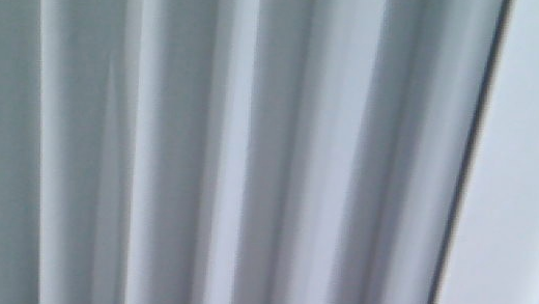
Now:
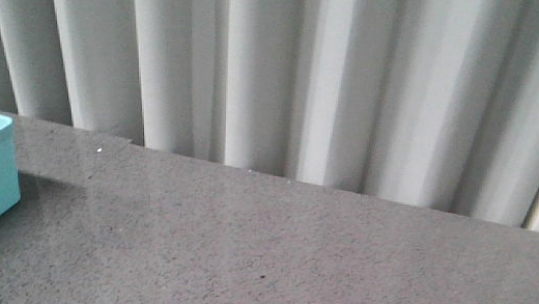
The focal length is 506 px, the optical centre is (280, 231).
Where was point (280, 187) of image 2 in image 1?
out of view
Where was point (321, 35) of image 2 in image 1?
[209, 259]
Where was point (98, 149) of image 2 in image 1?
out of view
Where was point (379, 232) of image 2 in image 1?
out of view
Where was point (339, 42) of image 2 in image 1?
[224, 265]
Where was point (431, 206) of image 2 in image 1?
out of view
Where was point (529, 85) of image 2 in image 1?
[384, 295]
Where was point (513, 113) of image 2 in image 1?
out of view
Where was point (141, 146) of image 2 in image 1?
out of view
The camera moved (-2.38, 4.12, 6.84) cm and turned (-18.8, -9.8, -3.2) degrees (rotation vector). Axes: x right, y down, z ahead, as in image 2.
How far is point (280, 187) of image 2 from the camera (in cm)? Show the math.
Match in image 1: out of view, so can't triangulate
Estimated depth ≈ 68.8 cm
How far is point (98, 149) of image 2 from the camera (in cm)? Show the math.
Match in image 1: out of view, so can't triangulate
Estimated depth ≈ 72.0 cm
